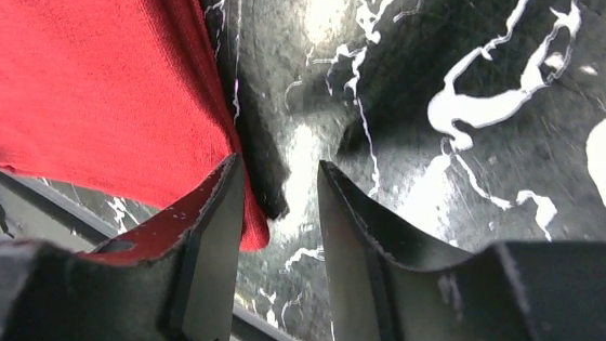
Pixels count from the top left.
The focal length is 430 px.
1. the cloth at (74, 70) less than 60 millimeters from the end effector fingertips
nope
